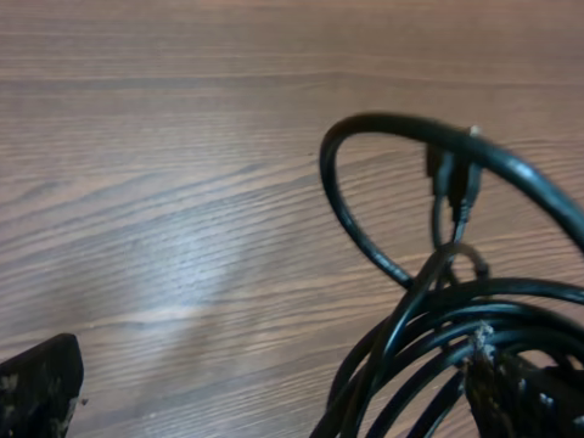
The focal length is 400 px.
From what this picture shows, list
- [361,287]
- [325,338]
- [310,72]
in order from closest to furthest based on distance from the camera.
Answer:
[325,338] < [361,287] < [310,72]

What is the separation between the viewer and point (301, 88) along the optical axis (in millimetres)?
432

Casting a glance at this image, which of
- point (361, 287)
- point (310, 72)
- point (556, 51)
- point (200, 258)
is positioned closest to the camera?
point (200, 258)

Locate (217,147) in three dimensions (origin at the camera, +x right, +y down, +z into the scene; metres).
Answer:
(-0.073, -0.069, 0.381)

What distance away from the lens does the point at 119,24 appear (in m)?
0.368

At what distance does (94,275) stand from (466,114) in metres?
0.474

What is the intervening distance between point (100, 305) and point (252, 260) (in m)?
0.135

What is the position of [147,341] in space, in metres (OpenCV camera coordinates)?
(-0.120, 0.102, 0.326)

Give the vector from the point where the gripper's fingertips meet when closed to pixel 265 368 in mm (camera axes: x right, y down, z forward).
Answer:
(-20, 102, 264)

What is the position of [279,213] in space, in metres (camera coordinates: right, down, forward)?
(-0.013, -0.005, 0.393)

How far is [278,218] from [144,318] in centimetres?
15.2

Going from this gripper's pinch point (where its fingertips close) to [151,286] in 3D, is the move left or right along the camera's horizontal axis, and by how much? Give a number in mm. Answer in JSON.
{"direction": "left", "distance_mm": 116}

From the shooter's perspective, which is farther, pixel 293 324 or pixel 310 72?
pixel 310 72

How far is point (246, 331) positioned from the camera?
0.358m

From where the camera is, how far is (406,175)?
1.520 feet

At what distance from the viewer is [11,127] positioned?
1.040ft

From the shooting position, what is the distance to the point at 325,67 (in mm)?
449

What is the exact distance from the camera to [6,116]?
0.317 metres

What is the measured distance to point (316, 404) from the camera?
0.370m

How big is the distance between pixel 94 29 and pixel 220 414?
1.196 feet

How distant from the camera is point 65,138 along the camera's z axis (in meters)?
0.331

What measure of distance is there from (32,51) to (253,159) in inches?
8.47

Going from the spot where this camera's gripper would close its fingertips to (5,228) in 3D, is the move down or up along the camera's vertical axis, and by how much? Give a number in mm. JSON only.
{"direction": "up", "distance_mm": 27}

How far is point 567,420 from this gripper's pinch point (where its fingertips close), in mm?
57

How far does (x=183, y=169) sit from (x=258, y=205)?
0.079m

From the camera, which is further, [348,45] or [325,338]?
[348,45]

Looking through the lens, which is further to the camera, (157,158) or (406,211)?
(406,211)
